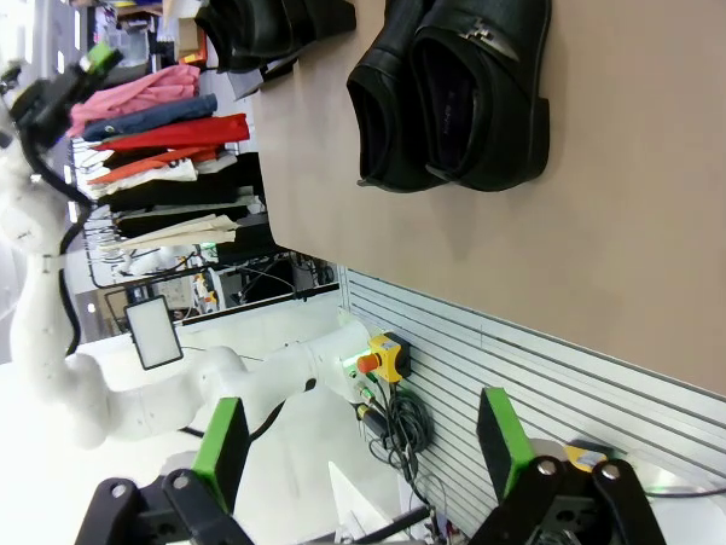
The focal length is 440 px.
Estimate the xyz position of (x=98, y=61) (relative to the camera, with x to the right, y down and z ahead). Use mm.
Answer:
(-330, -267, 434)

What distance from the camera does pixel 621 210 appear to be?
290 mm

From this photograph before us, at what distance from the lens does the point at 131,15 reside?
12.550ft

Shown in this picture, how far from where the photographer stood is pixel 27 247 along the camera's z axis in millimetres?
505

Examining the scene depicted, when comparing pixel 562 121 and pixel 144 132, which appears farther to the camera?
pixel 144 132

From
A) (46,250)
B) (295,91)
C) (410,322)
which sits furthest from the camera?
(410,322)

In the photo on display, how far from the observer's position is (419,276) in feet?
1.828

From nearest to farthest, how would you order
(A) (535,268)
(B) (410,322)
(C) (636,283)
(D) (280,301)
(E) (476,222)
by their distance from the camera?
(C) (636,283) → (A) (535,268) → (E) (476,222) → (B) (410,322) → (D) (280,301)

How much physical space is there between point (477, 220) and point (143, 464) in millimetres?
1536

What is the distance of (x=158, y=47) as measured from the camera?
548.3cm

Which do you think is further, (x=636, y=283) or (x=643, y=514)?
(x=636, y=283)

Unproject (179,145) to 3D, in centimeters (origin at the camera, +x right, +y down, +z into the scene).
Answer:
(-83.3, -58.0, 182.2)

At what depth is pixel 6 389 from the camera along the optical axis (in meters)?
1.245

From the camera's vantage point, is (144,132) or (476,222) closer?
(476,222)

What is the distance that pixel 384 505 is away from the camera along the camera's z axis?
3.524 feet

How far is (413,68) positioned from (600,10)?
159 mm

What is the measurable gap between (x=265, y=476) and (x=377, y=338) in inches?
36.93

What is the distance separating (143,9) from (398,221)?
4.767 m

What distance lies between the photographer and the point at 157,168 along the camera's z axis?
5.771 ft

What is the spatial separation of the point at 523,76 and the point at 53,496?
1.879 meters

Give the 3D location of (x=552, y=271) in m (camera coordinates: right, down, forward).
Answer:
(0.169, -0.001, 0.367)

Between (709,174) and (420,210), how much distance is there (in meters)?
0.345

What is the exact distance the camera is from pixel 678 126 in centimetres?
23.0
